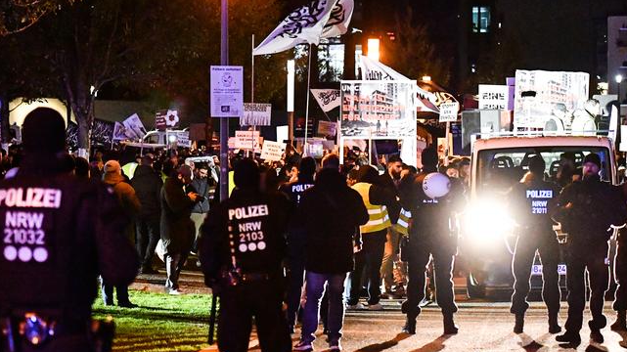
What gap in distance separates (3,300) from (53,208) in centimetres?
46

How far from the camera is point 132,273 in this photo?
5.40 meters

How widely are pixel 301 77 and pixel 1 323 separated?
67.2 m

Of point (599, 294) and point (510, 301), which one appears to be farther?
point (510, 301)

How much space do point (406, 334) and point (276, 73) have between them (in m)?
43.5

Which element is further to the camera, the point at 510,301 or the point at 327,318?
the point at 510,301

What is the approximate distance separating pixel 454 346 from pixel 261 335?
164 inches

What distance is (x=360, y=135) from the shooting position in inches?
895

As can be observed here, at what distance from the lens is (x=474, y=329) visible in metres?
13.7

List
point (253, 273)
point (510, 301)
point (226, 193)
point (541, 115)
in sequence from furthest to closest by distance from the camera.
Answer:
point (541, 115) > point (510, 301) > point (226, 193) > point (253, 273)

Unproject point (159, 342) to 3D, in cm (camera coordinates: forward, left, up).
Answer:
(1204, 152, -165)

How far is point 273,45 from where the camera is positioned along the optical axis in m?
21.0

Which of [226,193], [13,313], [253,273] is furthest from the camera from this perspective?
[226,193]

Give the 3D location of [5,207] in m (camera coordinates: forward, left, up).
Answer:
(5.42, 1.38, -0.14)

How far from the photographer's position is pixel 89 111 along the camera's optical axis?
127 feet

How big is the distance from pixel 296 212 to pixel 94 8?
27.2 m

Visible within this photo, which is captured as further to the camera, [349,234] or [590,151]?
[590,151]

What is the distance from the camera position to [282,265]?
8734mm

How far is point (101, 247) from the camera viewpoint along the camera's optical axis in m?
5.32

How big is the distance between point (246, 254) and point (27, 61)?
102ft

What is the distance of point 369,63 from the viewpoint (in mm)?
24659

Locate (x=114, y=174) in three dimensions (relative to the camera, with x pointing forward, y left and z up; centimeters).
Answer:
(1536, 251, 2)

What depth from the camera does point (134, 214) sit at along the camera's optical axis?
1673 centimetres
